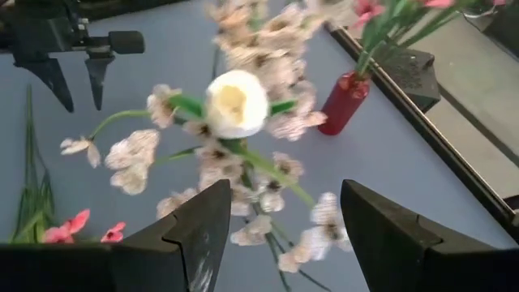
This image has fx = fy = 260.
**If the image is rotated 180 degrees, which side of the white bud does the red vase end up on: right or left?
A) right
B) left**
B

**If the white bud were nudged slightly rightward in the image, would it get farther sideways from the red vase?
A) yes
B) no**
B

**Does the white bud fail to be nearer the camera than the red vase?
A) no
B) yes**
A

